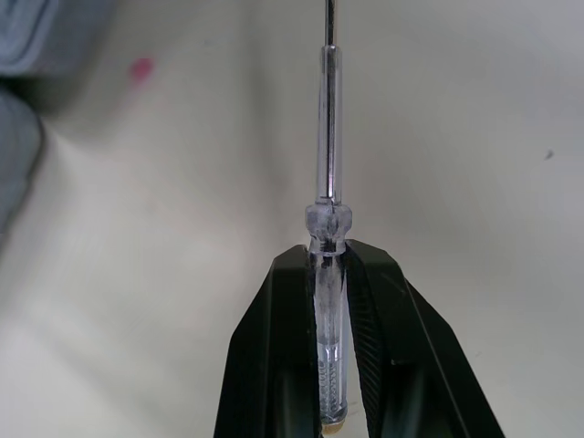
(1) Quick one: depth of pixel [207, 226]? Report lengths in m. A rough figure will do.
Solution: I'd estimate 0.13 metres.
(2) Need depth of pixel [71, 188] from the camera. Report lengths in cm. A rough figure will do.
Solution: Roughly 13 centimetres from the viewpoint.
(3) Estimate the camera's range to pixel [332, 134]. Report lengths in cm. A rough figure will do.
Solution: It's about 10 centimetres away.
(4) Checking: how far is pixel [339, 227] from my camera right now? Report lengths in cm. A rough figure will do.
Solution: Estimated at 9 centimetres.
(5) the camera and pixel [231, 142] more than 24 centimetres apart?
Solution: No.
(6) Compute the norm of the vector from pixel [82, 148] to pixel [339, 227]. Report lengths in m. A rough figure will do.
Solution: Just about 0.10 metres.
